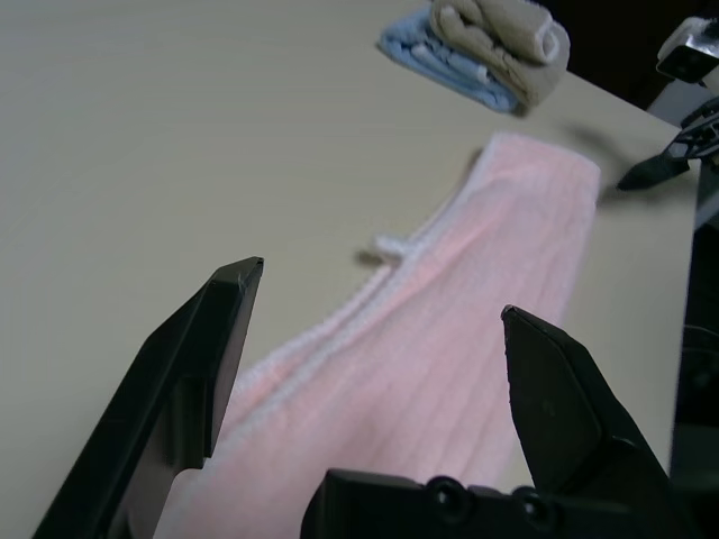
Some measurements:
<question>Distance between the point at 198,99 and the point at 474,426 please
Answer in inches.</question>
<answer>About 14.3 inches</answer>
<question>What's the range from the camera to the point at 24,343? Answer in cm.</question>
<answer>About 24.7 centimetres</answer>
